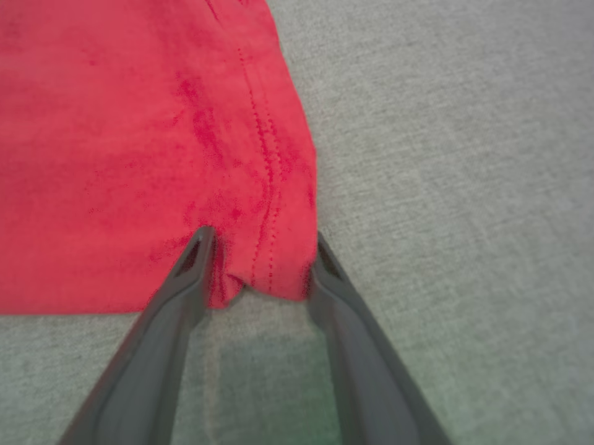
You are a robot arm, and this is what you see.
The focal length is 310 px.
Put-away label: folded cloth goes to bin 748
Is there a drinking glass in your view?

No, there is no drinking glass in view.

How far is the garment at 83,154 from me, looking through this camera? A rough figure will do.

Maybe 4 inches.

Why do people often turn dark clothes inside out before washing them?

It helps protect the outer side from fading and wear.

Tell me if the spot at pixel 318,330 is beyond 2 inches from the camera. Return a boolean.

true

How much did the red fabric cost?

I can't tell what the red fabric cost from a photo.

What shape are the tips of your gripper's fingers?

They are narrow and taper towards the ends.

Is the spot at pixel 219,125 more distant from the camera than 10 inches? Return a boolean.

false

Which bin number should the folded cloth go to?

The folded cloth should go to bin 748.

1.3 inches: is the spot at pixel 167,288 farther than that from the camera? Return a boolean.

true

